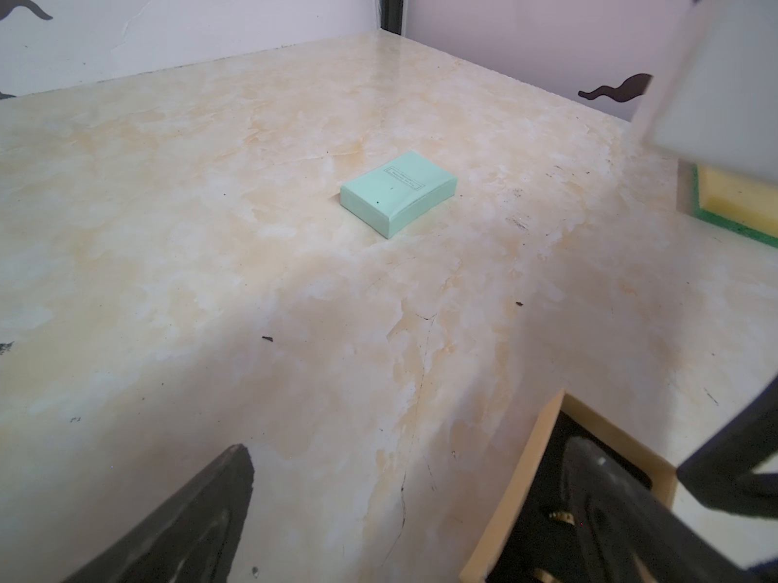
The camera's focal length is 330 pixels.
Say whether the mint green box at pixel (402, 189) is less than 12cm from the pincer tips. Format: JSON
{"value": false}
